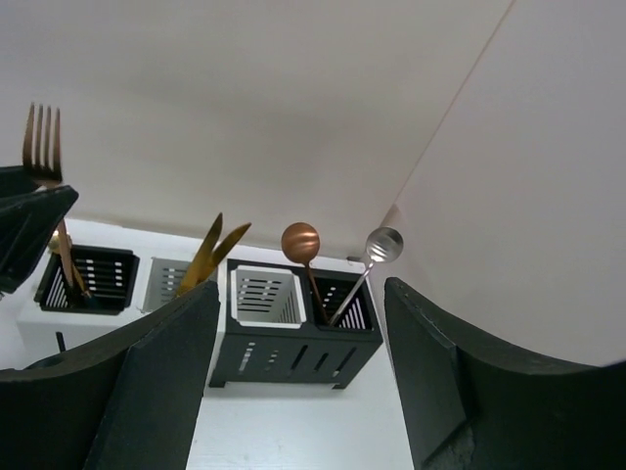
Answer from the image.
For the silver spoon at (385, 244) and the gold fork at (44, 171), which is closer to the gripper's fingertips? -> gold fork
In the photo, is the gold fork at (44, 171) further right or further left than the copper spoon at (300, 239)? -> left
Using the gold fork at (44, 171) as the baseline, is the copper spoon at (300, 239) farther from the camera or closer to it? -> farther
